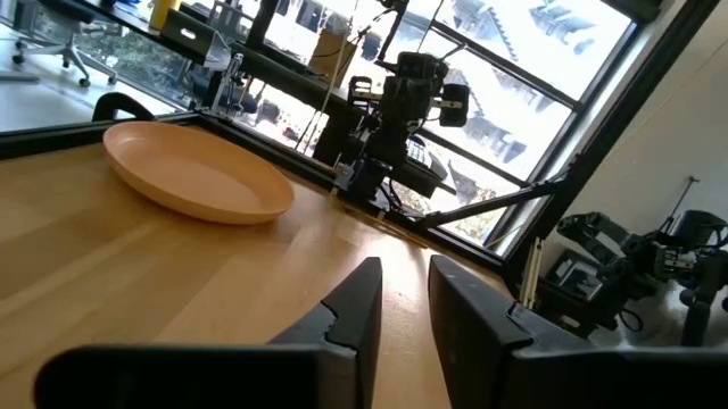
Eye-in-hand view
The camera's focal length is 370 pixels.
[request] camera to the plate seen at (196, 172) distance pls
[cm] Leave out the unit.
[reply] 52.8
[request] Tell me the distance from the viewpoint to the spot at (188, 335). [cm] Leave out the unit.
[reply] 27.5
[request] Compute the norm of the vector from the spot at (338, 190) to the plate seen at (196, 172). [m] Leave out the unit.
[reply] 0.279
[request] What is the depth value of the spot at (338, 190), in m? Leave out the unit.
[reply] 0.733
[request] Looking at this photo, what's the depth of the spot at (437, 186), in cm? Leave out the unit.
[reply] 102.1
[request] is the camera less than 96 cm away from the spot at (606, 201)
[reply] no
